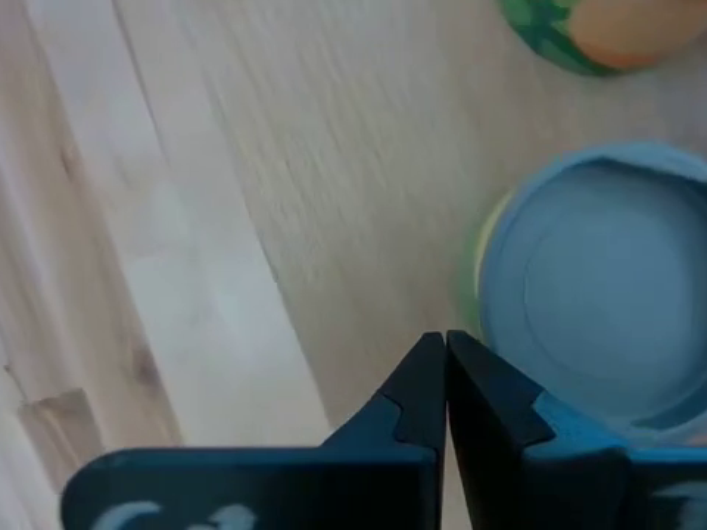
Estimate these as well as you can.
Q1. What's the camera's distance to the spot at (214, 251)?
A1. Somewhere near 27.7 centimetres.

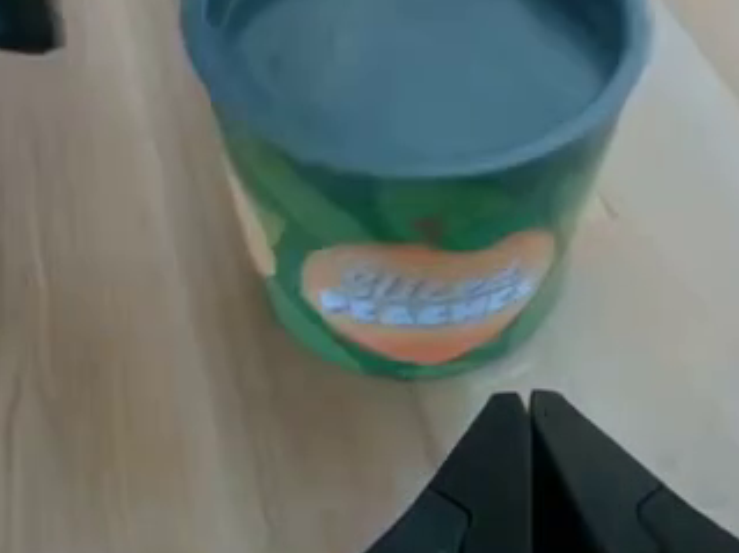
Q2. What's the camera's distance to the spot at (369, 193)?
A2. Somewhere near 9.9 centimetres.

